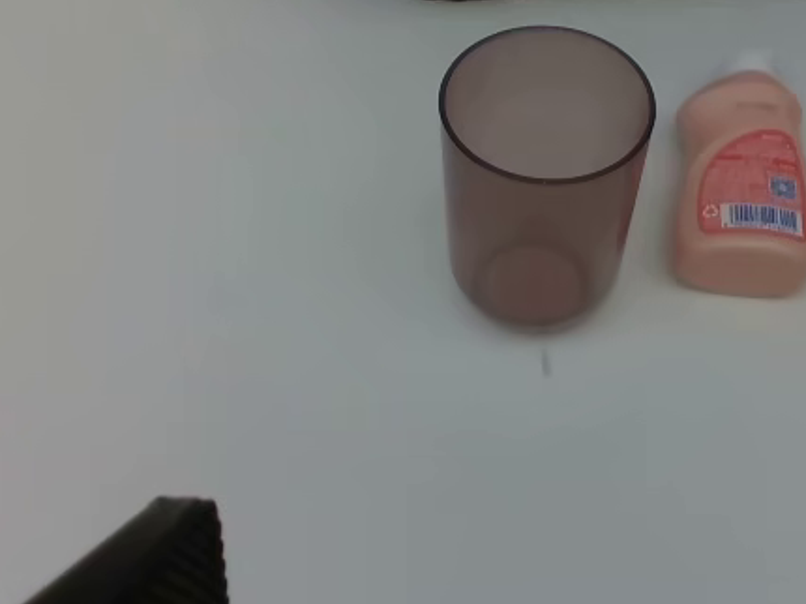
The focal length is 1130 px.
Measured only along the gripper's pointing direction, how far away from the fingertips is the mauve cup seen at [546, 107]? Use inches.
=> Estimated 10.3 inches.
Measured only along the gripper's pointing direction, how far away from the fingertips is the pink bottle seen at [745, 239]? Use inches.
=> Estimated 11.0 inches.
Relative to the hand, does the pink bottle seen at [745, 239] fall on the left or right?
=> Right, judging by the image.
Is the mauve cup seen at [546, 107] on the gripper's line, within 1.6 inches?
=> Yes.
